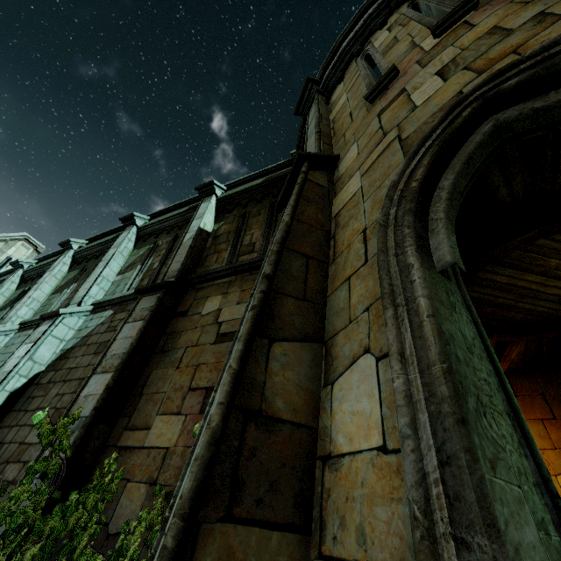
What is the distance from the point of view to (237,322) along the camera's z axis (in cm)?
532

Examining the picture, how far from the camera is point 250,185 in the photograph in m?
8.88

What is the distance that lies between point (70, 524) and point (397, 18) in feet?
30.0

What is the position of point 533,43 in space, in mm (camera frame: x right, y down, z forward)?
(1896, -1778, 2104)

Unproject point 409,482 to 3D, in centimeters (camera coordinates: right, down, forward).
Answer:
(48, 75, 104)

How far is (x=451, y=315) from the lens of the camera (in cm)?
163

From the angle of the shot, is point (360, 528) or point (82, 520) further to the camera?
point (82, 520)

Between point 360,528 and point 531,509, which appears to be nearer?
point 531,509

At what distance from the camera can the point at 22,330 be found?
30.8 ft

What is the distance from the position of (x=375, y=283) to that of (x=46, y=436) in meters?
4.84

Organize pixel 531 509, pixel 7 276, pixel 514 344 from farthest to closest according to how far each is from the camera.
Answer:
pixel 7 276
pixel 514 344
pixel 531 509

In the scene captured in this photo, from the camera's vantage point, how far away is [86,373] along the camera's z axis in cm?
605

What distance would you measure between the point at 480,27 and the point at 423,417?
13.0ft

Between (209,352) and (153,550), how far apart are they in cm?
331

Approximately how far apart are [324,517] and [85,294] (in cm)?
912

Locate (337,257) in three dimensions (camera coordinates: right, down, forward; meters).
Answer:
(0.58, -0.23, 2.83)

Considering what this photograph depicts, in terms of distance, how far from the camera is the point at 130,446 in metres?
4.24

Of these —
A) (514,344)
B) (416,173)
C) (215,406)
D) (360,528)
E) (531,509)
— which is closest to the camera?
(531,509)

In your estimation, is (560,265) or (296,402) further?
(560,265)

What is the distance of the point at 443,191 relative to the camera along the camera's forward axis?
2.19m

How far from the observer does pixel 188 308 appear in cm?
634

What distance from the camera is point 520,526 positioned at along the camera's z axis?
0.97 m

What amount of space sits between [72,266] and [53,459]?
33.7 feet
